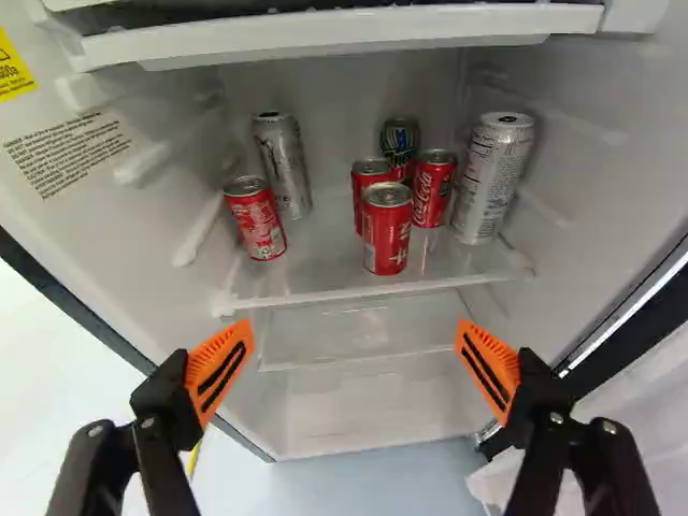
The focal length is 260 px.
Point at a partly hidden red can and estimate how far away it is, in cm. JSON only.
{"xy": [385, 203], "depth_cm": 26.7}
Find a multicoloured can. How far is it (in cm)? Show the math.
Position in the image: (435, 169)
Edges: (424, 227), (439, 148)
Size in the image = sqrt((439 - 424)^2 + (227 - 148)^2) = 80 px
Actual size: about 11.2 cm
Distance = focal length * actual size / size in the image = 260 * 11.2 / 80 = 36.4 cm
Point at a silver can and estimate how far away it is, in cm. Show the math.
Position in the image: (502, 137)
Edges: (466, 170), (517, 185)
Size in the image = sqrt((517 - 466)^2 + (185 - 170)^2) = 53 px
Actual size: about 6.0 cm
Distance = focal length * actual size / size in the image = 260 * 6.0 / 53 = 29.4 cm
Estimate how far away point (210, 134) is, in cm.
32.9
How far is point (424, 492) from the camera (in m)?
0.460
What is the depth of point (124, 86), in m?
0.195
